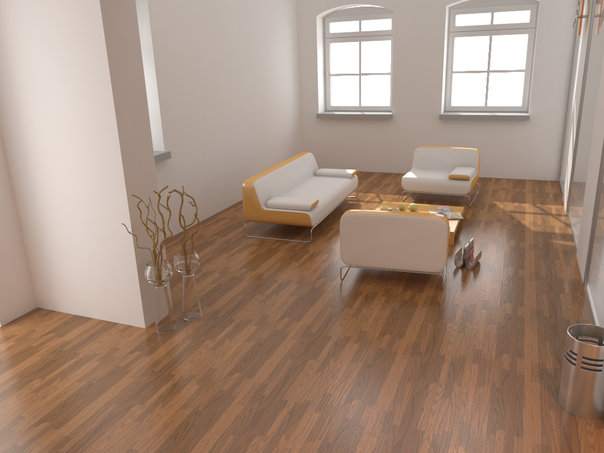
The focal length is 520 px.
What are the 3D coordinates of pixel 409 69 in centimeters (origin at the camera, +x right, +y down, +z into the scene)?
(172, -252, 842)

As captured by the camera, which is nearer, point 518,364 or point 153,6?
point 518,364

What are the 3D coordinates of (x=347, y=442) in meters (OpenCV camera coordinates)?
(0.24, 1.14, 2.75)

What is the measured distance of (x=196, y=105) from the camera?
6.34 metres

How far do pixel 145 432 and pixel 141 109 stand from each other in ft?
7.17

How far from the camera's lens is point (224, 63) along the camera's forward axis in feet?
22.5

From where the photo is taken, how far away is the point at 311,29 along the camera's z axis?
8.83m

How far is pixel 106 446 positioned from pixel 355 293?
7.69 ft

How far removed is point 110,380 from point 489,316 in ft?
9.07

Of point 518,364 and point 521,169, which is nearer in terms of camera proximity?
point 518,364

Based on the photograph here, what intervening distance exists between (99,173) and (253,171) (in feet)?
13.9

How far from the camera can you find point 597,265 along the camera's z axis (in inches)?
157

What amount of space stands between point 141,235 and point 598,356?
120 inches

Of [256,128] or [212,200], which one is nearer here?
[212,200]

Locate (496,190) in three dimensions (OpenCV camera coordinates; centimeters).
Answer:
(283, -52, 763)

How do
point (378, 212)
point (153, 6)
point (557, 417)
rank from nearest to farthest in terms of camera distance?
point (557, 417) → point (378, 212) → point (153, 6)

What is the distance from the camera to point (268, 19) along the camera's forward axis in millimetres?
7883

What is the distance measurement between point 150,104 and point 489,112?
17.7ft

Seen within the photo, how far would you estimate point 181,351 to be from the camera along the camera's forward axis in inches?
145

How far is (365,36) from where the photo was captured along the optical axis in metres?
8.86

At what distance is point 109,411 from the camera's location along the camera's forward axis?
306cm

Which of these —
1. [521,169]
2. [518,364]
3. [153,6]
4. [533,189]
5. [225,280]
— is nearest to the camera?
[518,364]

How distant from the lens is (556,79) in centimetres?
768
